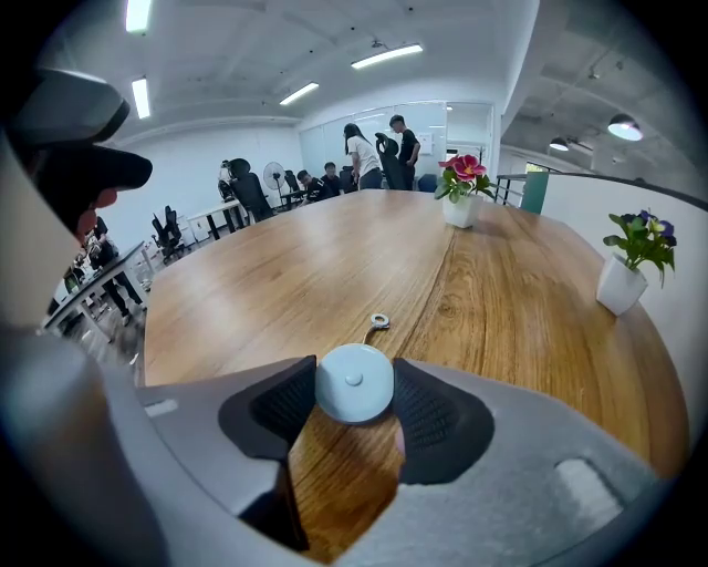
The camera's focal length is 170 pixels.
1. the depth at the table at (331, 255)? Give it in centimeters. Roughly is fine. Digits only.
25
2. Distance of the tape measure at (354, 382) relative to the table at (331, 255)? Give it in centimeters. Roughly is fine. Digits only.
18
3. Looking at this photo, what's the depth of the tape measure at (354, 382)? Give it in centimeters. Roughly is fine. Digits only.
10
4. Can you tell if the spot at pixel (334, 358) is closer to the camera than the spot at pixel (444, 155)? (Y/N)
Y
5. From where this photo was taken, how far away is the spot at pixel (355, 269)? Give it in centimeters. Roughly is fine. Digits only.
21
